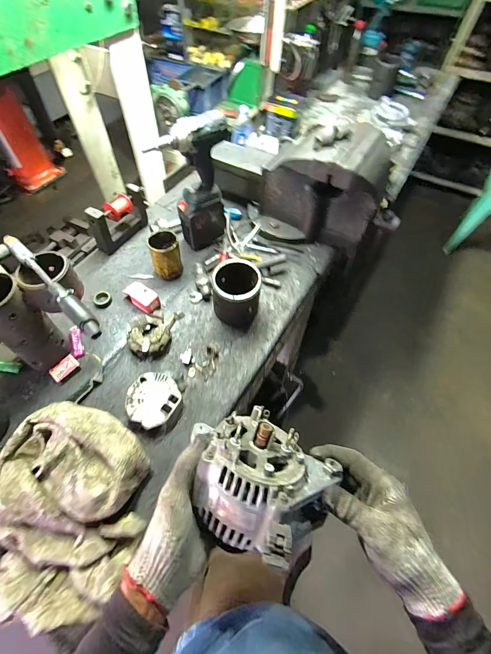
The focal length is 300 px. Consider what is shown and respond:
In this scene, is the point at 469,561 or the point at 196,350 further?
the point at 469,561

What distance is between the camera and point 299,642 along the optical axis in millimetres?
402

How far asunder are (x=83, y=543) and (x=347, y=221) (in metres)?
0.865

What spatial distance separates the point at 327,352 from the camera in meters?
1.796

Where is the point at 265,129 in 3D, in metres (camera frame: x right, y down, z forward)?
(0.076, -0.794, 1.145)

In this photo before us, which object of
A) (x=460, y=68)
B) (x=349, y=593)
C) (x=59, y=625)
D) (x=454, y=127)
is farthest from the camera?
(x=454, y=127)

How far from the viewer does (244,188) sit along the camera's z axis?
896 millimetres

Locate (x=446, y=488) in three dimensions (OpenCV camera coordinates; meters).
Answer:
(0.886, 0.702, 1.477)

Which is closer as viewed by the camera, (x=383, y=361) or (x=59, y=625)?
(x=59, y=625)

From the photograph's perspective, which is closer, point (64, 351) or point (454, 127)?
point (64, 351)

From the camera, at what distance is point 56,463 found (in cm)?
49.5

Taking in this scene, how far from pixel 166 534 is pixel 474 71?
2.848 metres

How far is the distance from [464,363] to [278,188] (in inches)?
61.58

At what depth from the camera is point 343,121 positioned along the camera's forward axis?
120.4 cm

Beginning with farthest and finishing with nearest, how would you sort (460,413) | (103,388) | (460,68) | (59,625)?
(460,68)
(460,413)
(103,388)
(59,625)

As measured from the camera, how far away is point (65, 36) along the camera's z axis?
605 millimetres

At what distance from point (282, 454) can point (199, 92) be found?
1600 mm

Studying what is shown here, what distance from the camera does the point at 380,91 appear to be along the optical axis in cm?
130.5

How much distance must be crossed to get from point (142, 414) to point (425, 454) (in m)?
1.466

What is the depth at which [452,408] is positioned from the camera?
1.658 m

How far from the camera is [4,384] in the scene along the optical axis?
0.637 meters

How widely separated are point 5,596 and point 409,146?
1613mm

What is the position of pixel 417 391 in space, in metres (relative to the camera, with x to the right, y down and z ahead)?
(0.900, 0.325, 1.697)
